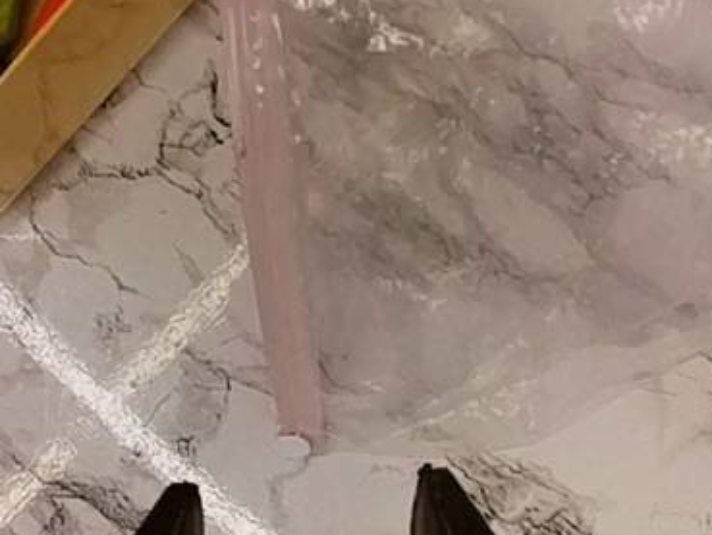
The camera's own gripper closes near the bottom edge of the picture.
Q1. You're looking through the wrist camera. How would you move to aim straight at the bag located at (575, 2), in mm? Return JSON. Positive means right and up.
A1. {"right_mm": 126, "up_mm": 36}

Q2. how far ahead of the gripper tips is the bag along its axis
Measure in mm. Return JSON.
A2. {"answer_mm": 215}

